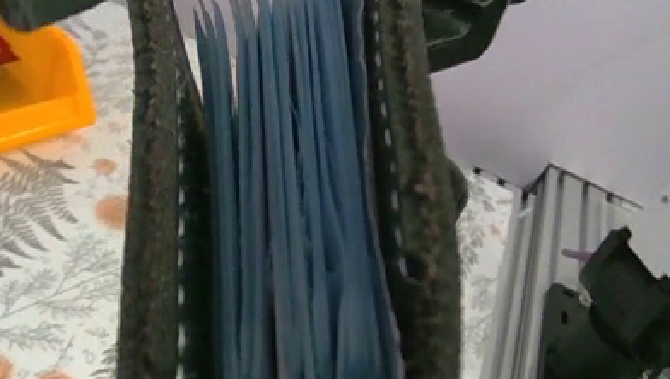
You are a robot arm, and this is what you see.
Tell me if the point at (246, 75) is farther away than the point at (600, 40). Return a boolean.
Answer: False
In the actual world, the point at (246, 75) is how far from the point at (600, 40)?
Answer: Approximately 77.9 cm.
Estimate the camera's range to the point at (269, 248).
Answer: Approximately 6.6 cm.
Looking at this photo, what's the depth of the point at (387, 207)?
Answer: Approximately 6.5 cm.
